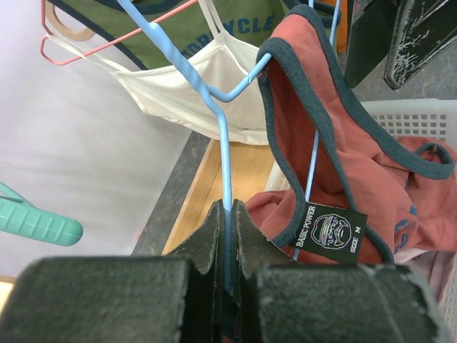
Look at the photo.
With col = int(2 * x / width), which index would the cloth located at (x=373, y=168) get, column 0 or column 1? Answer in JSON.
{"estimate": "column 1"}

If the camera had to dodge the cloth located at (x=373, y=168), which way should it dodge, left or right? Answer in JSON.
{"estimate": "left"}

